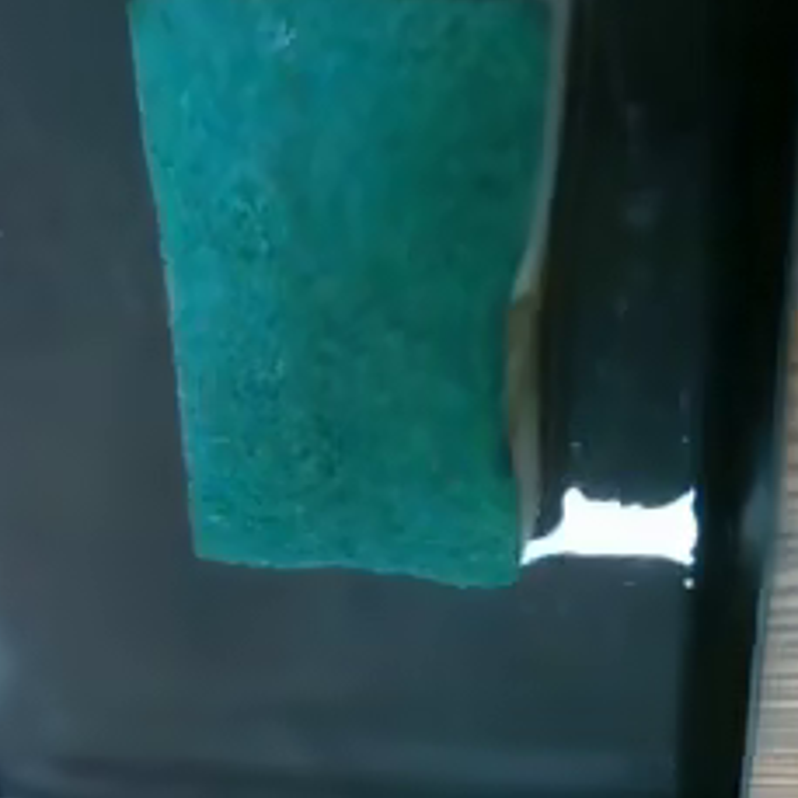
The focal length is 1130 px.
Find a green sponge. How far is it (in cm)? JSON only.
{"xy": [346, 92], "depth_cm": 14.6}
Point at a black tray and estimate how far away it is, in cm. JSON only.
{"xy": [353, 789], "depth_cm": 26.0}
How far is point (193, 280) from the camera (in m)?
0.165
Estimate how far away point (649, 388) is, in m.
0.191
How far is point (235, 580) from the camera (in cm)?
23.4
